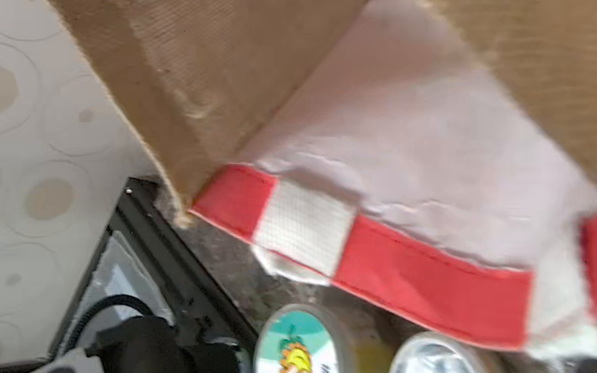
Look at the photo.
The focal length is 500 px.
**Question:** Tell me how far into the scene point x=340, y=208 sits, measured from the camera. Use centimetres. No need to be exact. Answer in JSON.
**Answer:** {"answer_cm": 23}

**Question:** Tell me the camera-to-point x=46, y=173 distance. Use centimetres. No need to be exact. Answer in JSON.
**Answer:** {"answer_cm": 64}

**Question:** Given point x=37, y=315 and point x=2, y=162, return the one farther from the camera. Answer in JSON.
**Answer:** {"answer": "point x=37, y=315"}

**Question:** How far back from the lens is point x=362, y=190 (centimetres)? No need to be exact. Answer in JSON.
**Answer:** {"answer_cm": 23}

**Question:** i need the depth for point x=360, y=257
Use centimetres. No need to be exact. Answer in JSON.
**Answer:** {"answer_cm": 22}

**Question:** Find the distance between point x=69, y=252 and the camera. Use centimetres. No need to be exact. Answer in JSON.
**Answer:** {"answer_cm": 72}

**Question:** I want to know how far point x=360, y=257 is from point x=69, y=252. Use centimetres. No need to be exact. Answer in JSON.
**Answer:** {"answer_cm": 61}

